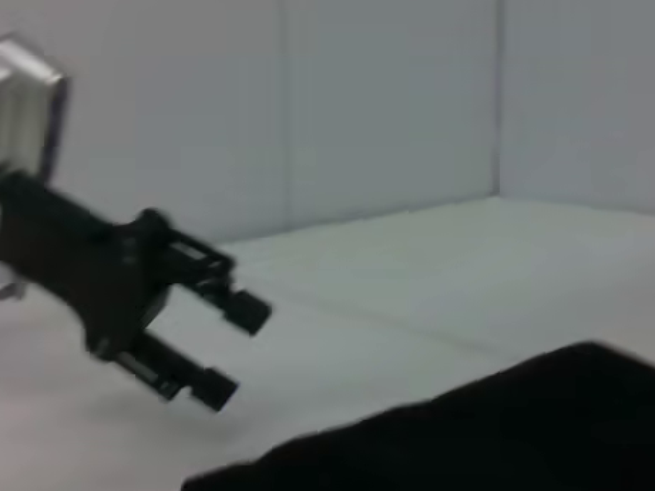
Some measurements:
The surface at 412,235 — depth (mm)?
1093
Find the distance between the surface at 272,49 and the surface at 402,373. Answer in mm.
551
Check whether the distance from the camera to the surface at 60,172 is below 470 millimeters.
No
Say how much deeper the surface at 305,33 sits than the surface at 402,373. Answer in mm.
459
Report the depth value at the surface at 368,404. Answer in mm.
543
At what distance from the camera does the surface at 272,49 appear (mm)?
1027
Where along the depth axis is the surface at 120,463, counting from the camera (mm)?
473
What is the Euclidean distance between the surface at 120,463 and the surface at 368,404 (mm)?
155
